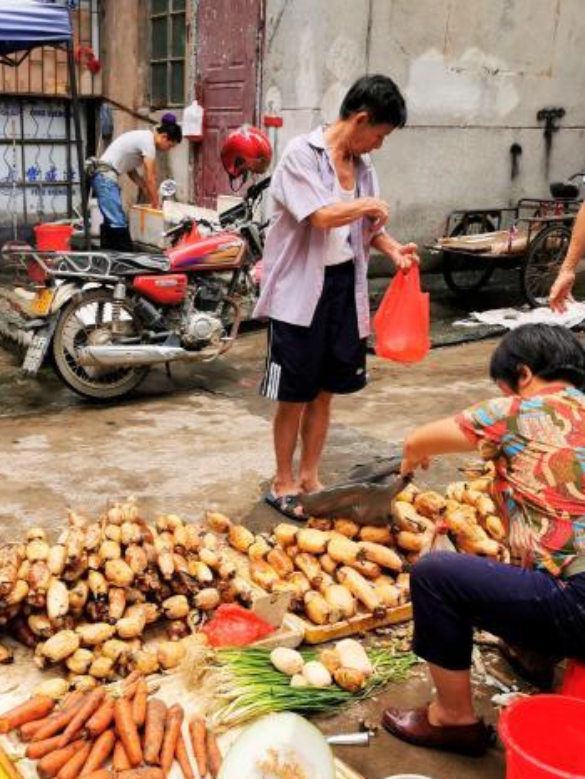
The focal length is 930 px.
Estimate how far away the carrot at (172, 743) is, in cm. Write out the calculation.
Edge pixels: (175, 704), (182, 768)
Physical span ≈ 21.1 cm
Span in the image = √((182 − 175)² + (768 − 704)²) = 64 px
Distance = focal length × physical span ÷ span in the image = 930 × 21.1 ÷ 64 = 306.6 cm
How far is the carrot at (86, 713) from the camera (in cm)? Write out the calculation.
Edge pixels: (99, 690), (63, 744)
Physical span ≈ 21.9 cm
Span in the image = √((99 − 63)² + (744 − 690)²) = 65 px
Distance = focal length × physical span ÷ span in the image = 930 × 21.9 ÷ 65 = 313.3 cm
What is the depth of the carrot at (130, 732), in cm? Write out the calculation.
Edge pixels: (118, 698), (138, 765)
Physical span ≈ 23.0 cm
Span in the image = √((138 − 118)² + (765 − 698)²) = 70 px
Distance = focal length × physical span ÷ span in the image = 930 × 23.0 ÷ 70 = 305.6 cm
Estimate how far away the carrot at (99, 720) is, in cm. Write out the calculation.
Edge pixels: (115, 701), (89, 735)
Physical span ≈ 14.3 cm
Span in the image = √((115 − 89)² + (735 − 701)²) = 43 px
Distance = focal length × physical span ÷ span in the image = 930 × 14.3 ÷ 43 = 309.3 cm
